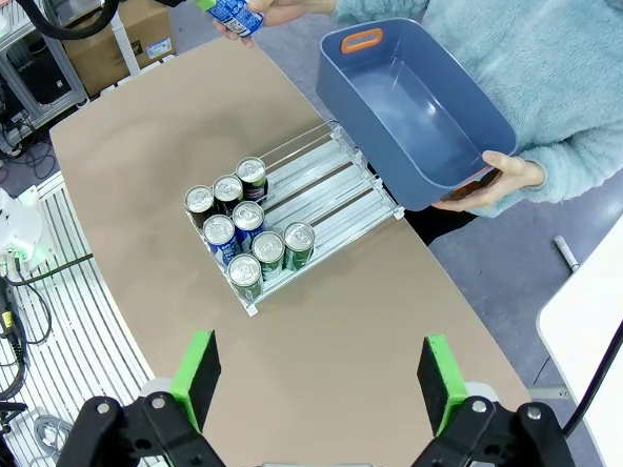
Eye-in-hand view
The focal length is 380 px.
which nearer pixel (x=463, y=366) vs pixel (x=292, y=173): pixel (x=463, y=366)
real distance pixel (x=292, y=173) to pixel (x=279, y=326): 0.320m
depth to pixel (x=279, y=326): 0.690m
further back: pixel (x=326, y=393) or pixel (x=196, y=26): pixel (x=196, y=26)
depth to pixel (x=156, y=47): 1.846m
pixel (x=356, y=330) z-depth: 0.698m
